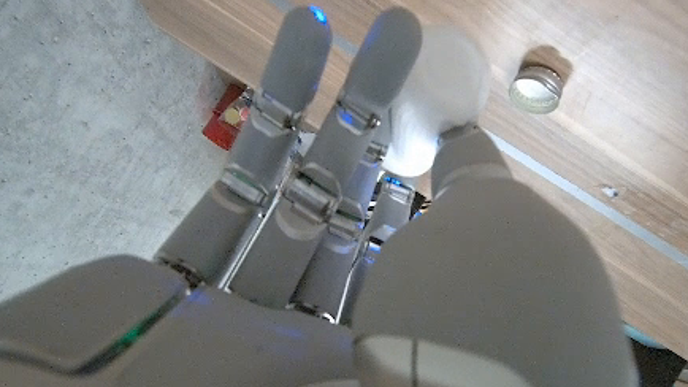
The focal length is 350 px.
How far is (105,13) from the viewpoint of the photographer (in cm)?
54.6

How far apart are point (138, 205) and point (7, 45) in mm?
466

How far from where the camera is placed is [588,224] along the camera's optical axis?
1.333ft

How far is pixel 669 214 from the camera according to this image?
0.32m

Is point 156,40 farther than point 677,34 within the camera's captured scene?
Yes

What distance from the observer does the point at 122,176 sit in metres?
0.76

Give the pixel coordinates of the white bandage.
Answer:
[425, 91]

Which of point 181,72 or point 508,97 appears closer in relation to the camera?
point 508,97

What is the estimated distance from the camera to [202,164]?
1.07m

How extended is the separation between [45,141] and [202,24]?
0.28m

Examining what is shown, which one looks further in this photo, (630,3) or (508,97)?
(508,97)

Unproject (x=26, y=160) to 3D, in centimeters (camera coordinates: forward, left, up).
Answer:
(53.5, 44.2, 3.8)

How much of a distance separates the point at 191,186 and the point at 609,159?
1.03m

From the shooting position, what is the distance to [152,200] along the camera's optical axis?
913mm

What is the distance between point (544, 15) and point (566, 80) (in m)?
0.06

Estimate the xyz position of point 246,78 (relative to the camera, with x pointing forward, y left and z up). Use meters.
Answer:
(0.605, 0.155, 0.169)

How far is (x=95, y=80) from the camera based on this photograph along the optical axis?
23.03 inches

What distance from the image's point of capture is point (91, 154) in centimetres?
64.8
